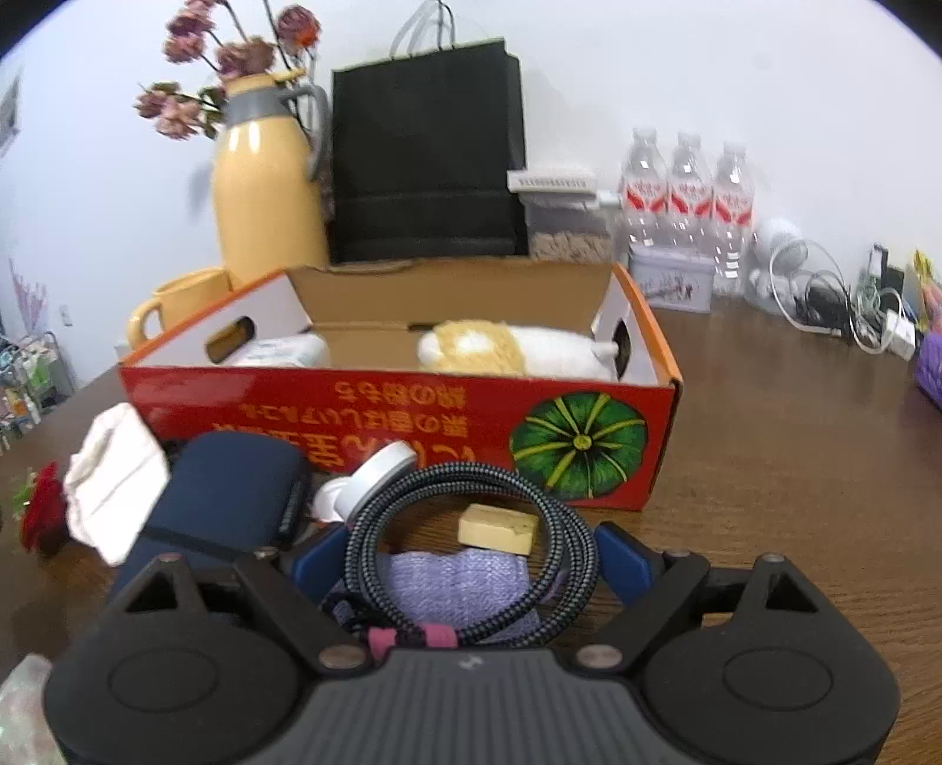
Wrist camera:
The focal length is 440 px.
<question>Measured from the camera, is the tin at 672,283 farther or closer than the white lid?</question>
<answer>Farther.</answer>
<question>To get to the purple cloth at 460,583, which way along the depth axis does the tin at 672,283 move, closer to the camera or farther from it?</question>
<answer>Closer.</answer>
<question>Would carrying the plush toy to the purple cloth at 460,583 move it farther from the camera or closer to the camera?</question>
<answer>Closer.</answer>
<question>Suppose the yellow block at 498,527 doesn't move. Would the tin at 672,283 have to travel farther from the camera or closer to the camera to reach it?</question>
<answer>Closer.</answer>
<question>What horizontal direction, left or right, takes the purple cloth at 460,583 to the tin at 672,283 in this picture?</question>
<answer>Right.</answer>
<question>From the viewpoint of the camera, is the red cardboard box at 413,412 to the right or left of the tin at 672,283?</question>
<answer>Left.</answer>
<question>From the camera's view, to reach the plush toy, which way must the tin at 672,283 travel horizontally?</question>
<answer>Left.</answer>
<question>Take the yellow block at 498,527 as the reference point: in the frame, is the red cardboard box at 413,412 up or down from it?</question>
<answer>Up.</answer>
